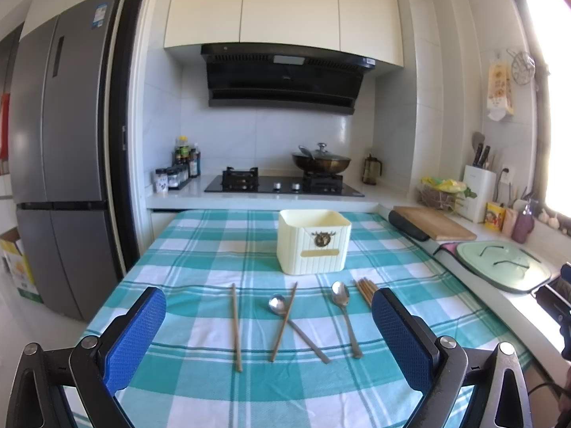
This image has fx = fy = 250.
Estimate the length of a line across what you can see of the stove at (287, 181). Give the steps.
Real size ≈ 70.5 cm
Opposite edges: (213, 179), (344, 183)
Apparent size = √((344 − 213)² + (183 − 179)²) = 131 px
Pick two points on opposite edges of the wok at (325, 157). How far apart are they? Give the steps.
Real size ≈ 29.8 cm
Opposite edges: (292, 156), (350, 159)
Apparent size = √((350 − 292)² + (159 − 156)²) = 58 px
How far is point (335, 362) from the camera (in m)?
0.324
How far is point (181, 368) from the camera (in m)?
0.298
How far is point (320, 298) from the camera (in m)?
0.485
